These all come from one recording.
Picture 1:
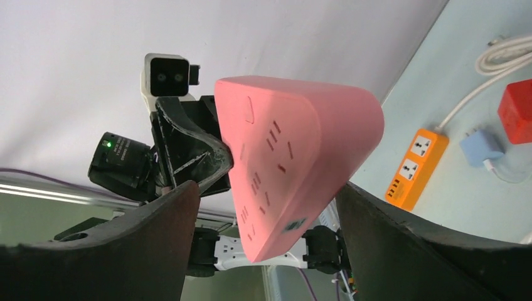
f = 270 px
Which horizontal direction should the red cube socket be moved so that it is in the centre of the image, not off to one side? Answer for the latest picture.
left

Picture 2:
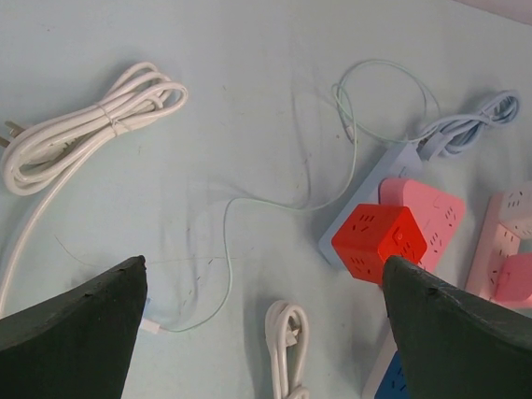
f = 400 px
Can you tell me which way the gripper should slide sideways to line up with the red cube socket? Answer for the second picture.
right

